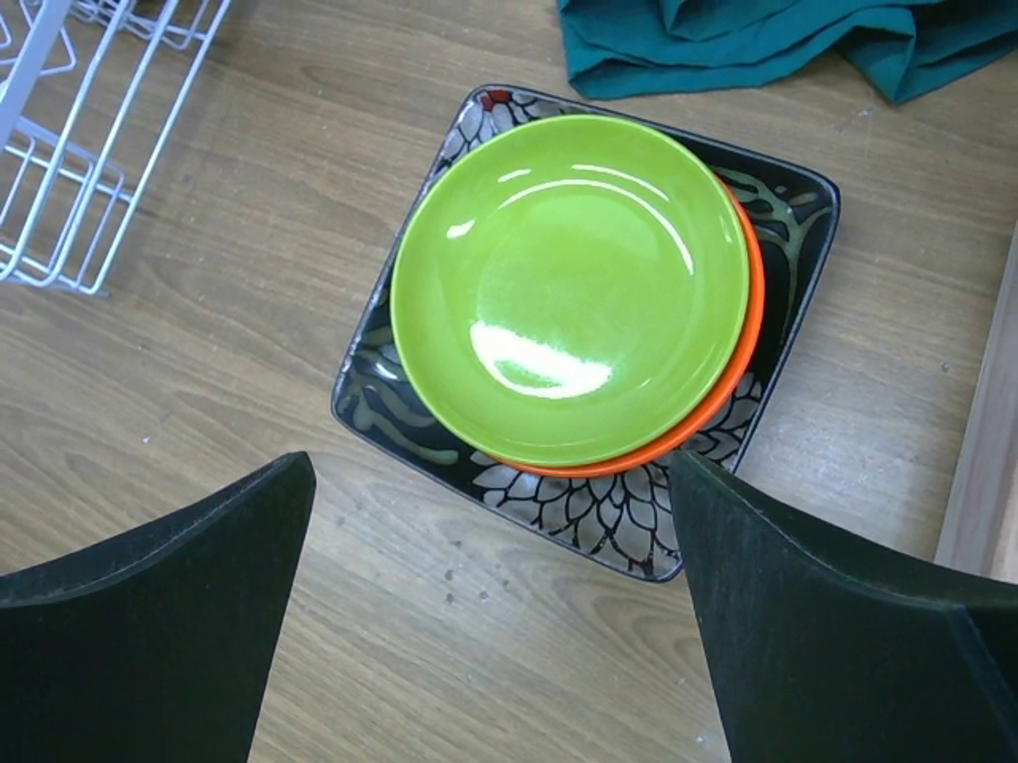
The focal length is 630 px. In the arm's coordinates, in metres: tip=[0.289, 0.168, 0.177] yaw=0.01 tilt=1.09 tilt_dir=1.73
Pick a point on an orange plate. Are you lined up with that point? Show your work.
Orange plate: pixel (702, 414)
Spot straight below the gripper: (588, 486)
Offset right in the picture ~ 0.051 m
Offset up in the picture ~ 0.024 m
Picture right, in the arm's axes = (cos(yaw), sin(yaw)) = (cos(0.01), sin(0.01)) = (1.000, 0.010)
Picture up, in the arm's axes = (-sin(yaw), cos(yaw)) = (-0.010, 1.000)
Move = offset right * picture right + offset up * picture up = 0.051 * (1.000, 0.010) + 0.024 * (-0.010, 1.000) = (0.051, 0.025) m
Goal = tip + move = (0.289, 0.168) + (0.051, 0.025) = (0.340, 0.193) m
Distance to move = sqrt(0.051**2 + 0.025**2) = 0.057 m
Lined up (within 0.02 m)? 0.057 >= 0.02, so no
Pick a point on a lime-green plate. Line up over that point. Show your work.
Lime-green plate: pixel (570, 277)
Spot straight below the gripper: (588, 486)
Offset right in the picture ~ 0.001 m
Offset up in the picture ~ 0.088 m
Picture right, in the arm's axes = (cos(yaw), sin(yaw)) = (cos(0.01), sin(0.01)) = (1.000, 0.010)
Picture up, in the arm's axes = (-sin(yaw), cos(yaw)) = (-0.010, 1.000)
Move = offset right * picture right + offset up * picture up = 0.001 * (1.000, 0.010) + 0.088 * (-0.010, 1.000) = (0.000, 0.088) m
Goal = tip + move = (0.289, 0.168) + (0.000, 0.088) = (0.289, 0.256) m
Distance to move = sqrt(0.000**2 + 0.088**2) = 0.088 m
Lined up to begin with (within 0.02 m)? 0.088 >= 0.02, so no
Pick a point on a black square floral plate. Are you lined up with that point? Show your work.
Black square floral plate: pixel (613, 520)
Spot straight below the gripper: (588, 486)
Offset right in the picture ~ 0.011 m
Offset up in the picture ~ -0.015 m
Picture right, in the arm's axes = (cos(yaw), sin(yaw)) = (cos(0.01), sin(0.01)) = (1.000, 0.010)
Picture up, in the arm's axes = (-sin(yaw), cos(yaw)) = (-0.010, 1.000)
Move = offset right * picture right + offset up * picture up = 0.011 * (1.000, 0.010) + (-0.015) * (-0.010, 1.000) = (0.011, -0.015) m
Goal = tip + move = (0.289, 0.168) + (0.011, -0.015) = (0.300, 0.153) m
Distance to move = sqrt(0.011**2 + (-0.015)**2) = 0.019 m
Lined up (within 0.02 m)? 0.019 < 0.02, so yes
